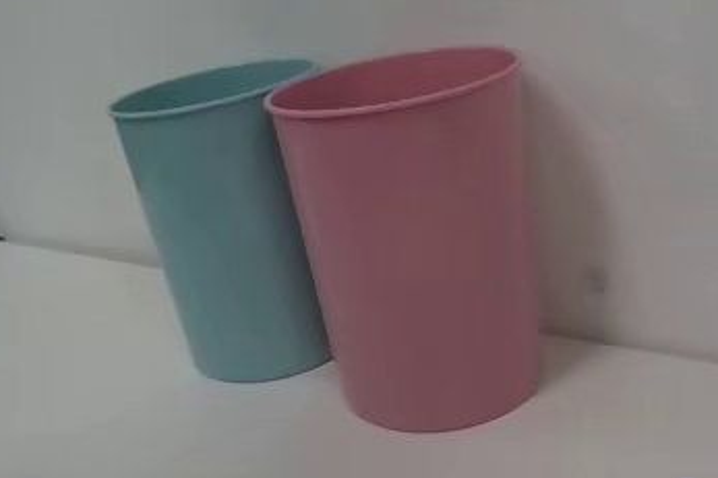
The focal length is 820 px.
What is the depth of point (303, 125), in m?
0.473
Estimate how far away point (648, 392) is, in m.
0.535
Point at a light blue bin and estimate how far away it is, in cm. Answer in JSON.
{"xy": [207, 170], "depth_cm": 56.6}
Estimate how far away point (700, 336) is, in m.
0.557
